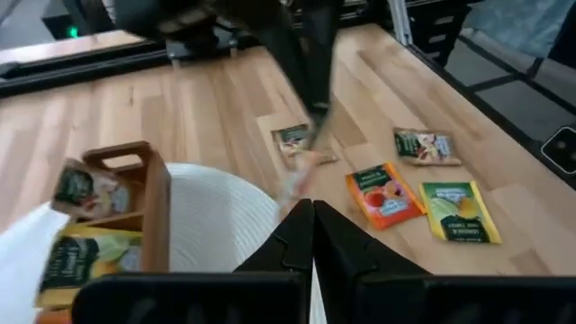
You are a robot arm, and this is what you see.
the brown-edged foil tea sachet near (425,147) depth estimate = 37.9 centimeters
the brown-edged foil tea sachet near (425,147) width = 7.5 centimeters
